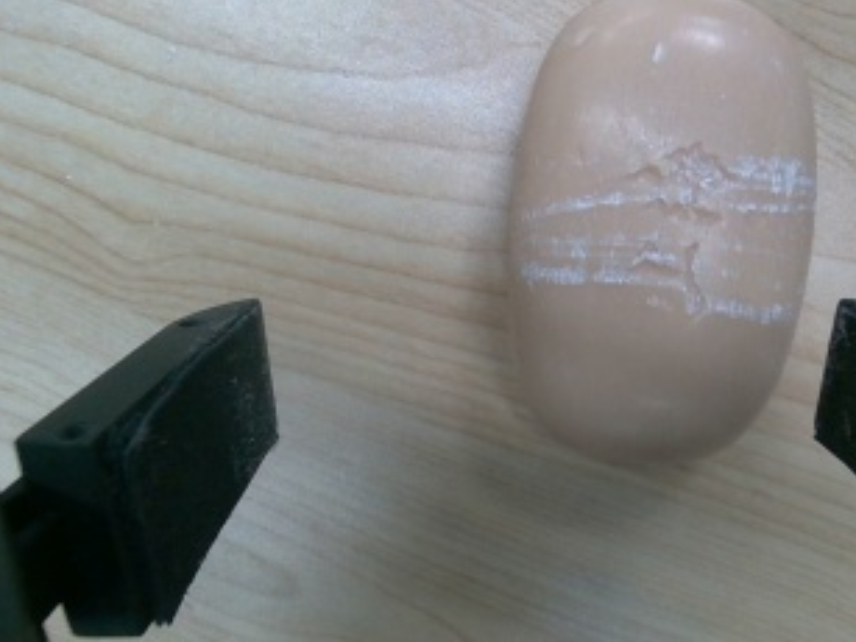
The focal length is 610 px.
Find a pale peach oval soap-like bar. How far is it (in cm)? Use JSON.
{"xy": [667, 174], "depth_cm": 10.7}
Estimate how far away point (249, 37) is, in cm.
12.8
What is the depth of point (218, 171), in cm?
13.0
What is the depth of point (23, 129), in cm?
12.8
